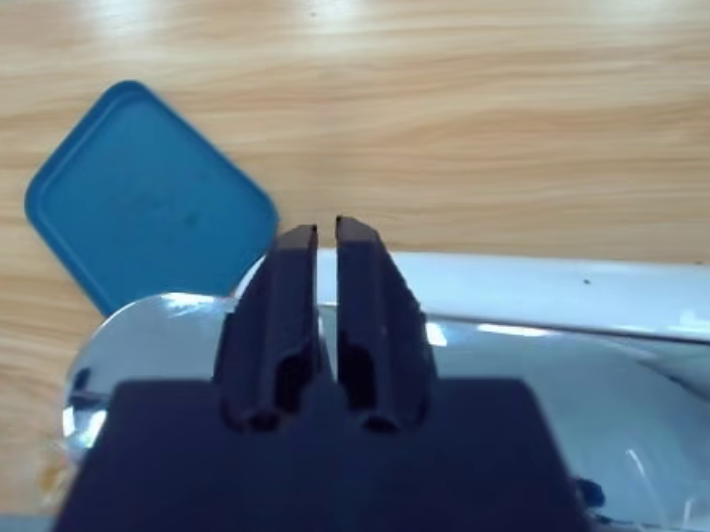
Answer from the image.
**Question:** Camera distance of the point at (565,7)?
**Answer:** Roughly 34.1 cm.

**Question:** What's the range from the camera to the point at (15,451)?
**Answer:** It's 37.7 cm away.

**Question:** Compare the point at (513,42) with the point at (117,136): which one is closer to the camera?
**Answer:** The point at (513,42) is the nearer one.

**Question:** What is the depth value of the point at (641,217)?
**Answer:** Looks like 30.6 cm.

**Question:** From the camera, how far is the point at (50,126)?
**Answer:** About 42.9 cm from the camera.

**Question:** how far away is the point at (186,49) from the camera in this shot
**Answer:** 41.0 cm or so.

